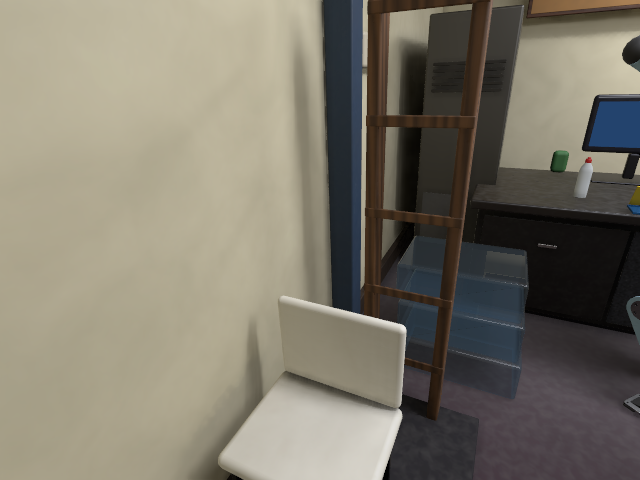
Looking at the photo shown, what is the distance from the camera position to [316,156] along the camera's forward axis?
1.685m

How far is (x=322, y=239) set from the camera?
1.884 metres

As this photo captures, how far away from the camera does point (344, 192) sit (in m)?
1.799

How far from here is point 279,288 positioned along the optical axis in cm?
155.7

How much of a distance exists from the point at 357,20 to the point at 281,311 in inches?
48.07

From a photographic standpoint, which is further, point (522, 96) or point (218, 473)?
point (522, 96)

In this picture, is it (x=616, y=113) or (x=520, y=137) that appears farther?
(x=520, y=137)

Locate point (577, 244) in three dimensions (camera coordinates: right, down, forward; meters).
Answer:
(1.496, 0.026, 2.141)

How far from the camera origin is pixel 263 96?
1260 mm

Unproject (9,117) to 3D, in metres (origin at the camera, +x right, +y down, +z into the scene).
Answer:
(-0.529, -0.209, 0.628)

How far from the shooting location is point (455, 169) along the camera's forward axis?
126.6 cm

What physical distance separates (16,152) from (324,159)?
127.1 cm

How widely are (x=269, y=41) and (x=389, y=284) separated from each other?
2076 millimetres

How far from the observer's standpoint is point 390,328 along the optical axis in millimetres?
1130

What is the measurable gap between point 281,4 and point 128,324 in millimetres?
1138

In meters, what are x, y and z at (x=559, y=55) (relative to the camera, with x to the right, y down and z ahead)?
(2.255, -1.737, 3.470)

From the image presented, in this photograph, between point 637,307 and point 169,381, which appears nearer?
point 169,381

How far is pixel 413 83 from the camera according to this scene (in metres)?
3.098

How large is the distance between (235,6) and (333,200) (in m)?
0.960

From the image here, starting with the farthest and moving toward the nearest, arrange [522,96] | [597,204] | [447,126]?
[522,96] > [597,204] > [447,126]

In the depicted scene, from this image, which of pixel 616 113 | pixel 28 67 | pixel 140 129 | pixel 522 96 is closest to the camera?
pixel 28 67

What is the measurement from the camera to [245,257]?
4.279 feet

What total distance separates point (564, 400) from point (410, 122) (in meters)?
1.614
